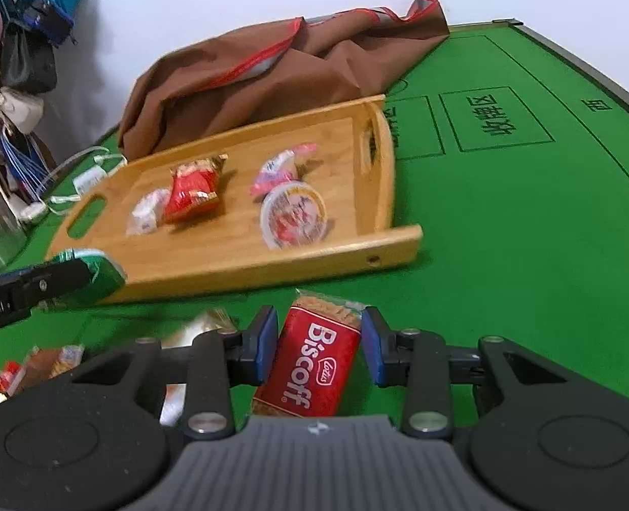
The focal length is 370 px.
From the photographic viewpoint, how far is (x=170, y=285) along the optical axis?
0.871 feet

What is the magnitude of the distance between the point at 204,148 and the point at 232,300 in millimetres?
267

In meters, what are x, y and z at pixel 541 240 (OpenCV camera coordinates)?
(0.153, -0.007, 0.223)

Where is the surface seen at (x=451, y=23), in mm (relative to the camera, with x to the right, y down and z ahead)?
(312, -520, 700)

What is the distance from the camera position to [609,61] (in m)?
0.646

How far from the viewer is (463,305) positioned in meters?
0.209

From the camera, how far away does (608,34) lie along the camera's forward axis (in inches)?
23.59

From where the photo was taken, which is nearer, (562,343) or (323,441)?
(323,441)

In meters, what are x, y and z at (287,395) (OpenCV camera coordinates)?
(-0.009, 0.050, 0.128)

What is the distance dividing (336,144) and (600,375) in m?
0.315

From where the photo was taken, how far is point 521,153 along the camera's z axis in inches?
11.76

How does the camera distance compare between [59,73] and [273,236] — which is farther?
[59,73]

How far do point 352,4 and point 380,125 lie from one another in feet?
2.001

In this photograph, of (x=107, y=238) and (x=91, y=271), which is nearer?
(x=91, y=271)

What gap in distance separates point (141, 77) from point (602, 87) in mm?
643

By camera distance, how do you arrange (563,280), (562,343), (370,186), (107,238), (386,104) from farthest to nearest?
(386,104) → (107,238) → (370,186) → (563,280) → (562,343)

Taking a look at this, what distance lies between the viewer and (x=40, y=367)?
9.28 inches

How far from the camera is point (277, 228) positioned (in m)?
0.250

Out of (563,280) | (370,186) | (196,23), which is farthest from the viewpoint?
(196,23)

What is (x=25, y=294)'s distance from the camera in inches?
5.16

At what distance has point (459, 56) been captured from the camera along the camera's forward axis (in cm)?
53.9

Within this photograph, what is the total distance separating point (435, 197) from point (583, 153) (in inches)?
6.12

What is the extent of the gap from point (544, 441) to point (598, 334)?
16.5 centimetres
